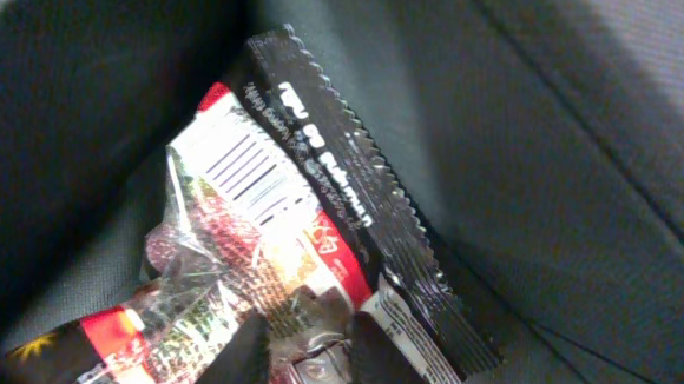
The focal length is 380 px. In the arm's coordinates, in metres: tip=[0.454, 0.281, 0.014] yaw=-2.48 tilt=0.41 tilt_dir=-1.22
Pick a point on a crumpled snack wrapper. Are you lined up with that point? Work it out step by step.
Crumpled snack wrapper: at (282, 300)
Spot straight below the gripper: (302, 343)
Gap right in the picture ≈ -0.005 m
Gap up in the picture ≈ 0.011 m
Picture right, in the arm's axes = (cos(yaw), sin(yaw)) = (cos(-2.48), sin(-2.48)) = (-0.789, -0.614)
Picture up, in the arm's axes = (-sin(yaw), cos(yaw)) = (0.614, -0.789)
Move = gap right * picture right + gap up * picture up = -0.005 * (-0.789, -0.614) + 0.011 * (0.614, -0.789) = (0.011, -0.006) m
New position = tip + move = (0.454, 0.281) + (0.011, -0.006) = (0.465, 0.275) m
Length of the move = sqrt(0.011^2 + (-0.006)^2) = 0.013 m
Lined up (within 0.02 m)? 0.013 < 0.02, so yes
